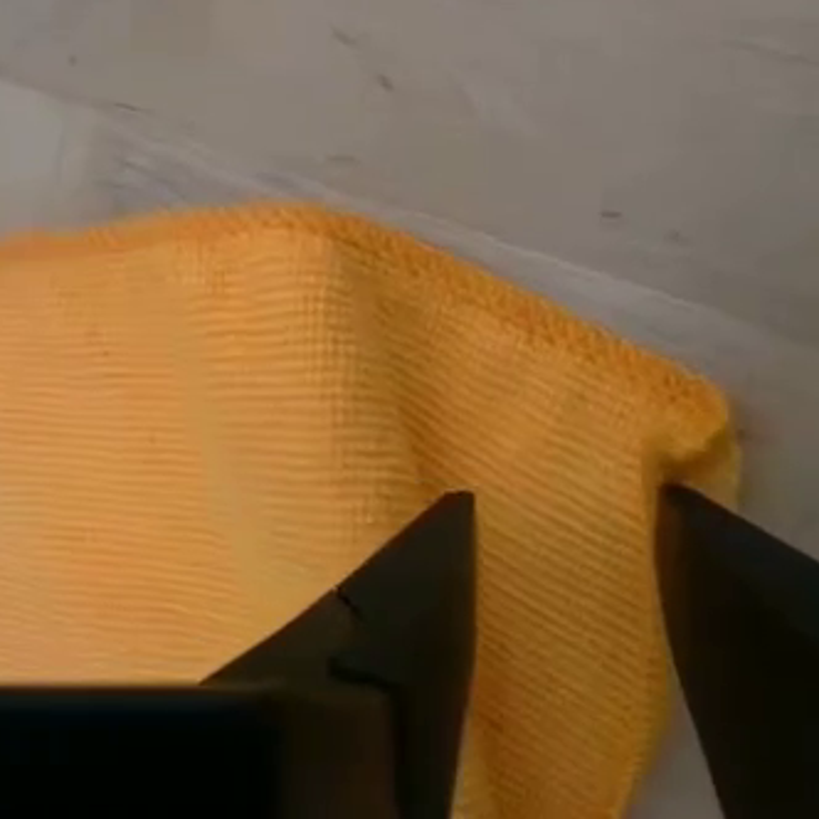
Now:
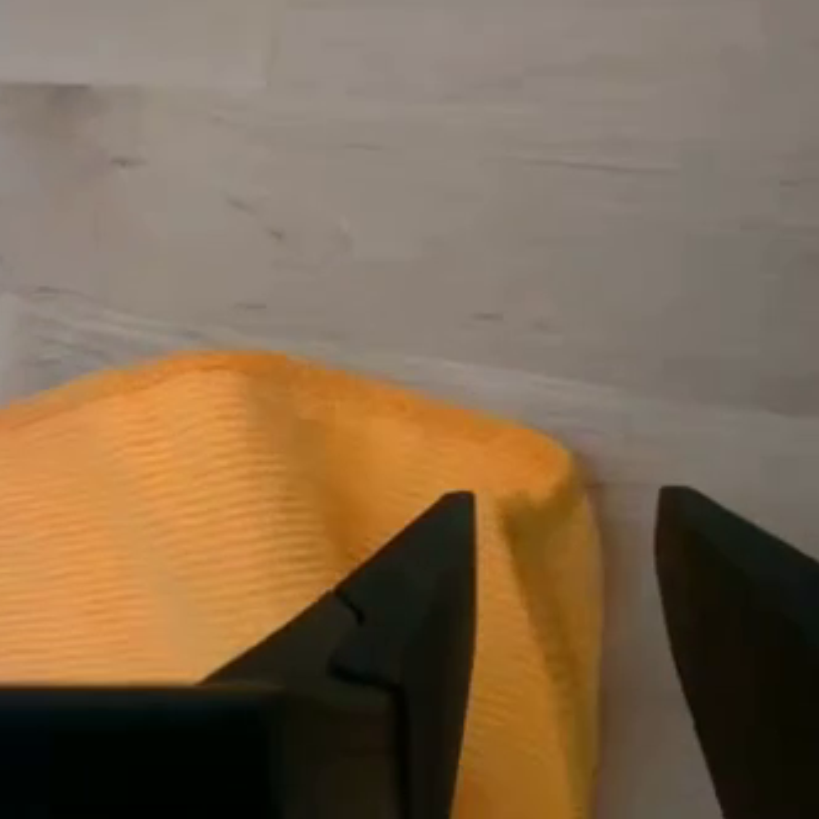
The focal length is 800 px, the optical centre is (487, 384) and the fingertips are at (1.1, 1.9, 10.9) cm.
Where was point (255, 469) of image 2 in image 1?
[330, 348]
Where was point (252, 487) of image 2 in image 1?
[326, 366]
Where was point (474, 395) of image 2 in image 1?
[583, 304]
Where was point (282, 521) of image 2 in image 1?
[353, 410]
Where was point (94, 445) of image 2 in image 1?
[158, 288]
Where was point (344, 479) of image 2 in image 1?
[425, 372]
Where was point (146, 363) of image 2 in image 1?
[224, 206]
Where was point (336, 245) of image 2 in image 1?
[452, 105]
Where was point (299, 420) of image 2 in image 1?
[385, 299]
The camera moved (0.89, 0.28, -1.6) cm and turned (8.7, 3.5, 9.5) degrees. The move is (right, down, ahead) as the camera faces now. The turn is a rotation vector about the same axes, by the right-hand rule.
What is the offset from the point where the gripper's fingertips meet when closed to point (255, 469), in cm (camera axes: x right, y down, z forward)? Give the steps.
Match in image 1: (330, 348)
Lens distortion: small
Corrected for the turn = (330, 348) rotated by (-8.7, -3.5, -9.5) degrees = (284, 501)
Shift in y = 501 - 469 = 32 px
Pixels from centre = 501 - 384 = 117 px
Depth = (focal length · move down - pixels from centre · move ahead) / shift = (800 · 0.28 - 117 · (-1.6)) / 32 = (224 - (-187.2)) / 32 = 411.2 / 32 = 12.8 cm
Right of the camera = (x - centre x) · depth / focal length = (255 - 487) · 12.8 / 800 = -3.7 cm
Down from the camera = (y - centre y) · depth / focal length = (469 - 384) · 12.8 / 800 = 1.4 cm
Offset = (right, down, depth) - fingertips = (-3.7, 1.4, 12.8) - (1.1, 1.9, 10.9) = (-4.8, -0.5, 1.9) cm
Is that point where the fingertips would close? no
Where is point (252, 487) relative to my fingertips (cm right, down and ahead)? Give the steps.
Match in image 1: (326, 366)
Lens distortion: small
Corrected for the turn = (326, 366) rotated by (-8.7, -3.5, -9.5) degrees = (282, 520)
Shift in y = 520 - 487 = 33 px
Pixels from centre = 520 - 384 = 136 px
Depth = (focal length · move down - pixels from centre · move ahead) / shift = (800 · 0.28 - 136 · (-1.6)) / 33 = (224 - (-217.6)) / 33 = 441.6 / 33 = 13.4 cm
Right of the camera = (x - centre x) · depth / focal length = (252 - 487) · 13.4 / 800 = -3.9 cm
Down from the camera = (y - centre y) · depth / focal length = (487 - 384) · 13.4 / 800 = 1.7 cm
Offset = (right, down, depth) - fingertips = (-3.9, 1.7, 13.4) - (1.1, 1.9, 10.9) = (-5.0, -0.2, 2.5) cm
Is that point where the fingertips would close? no
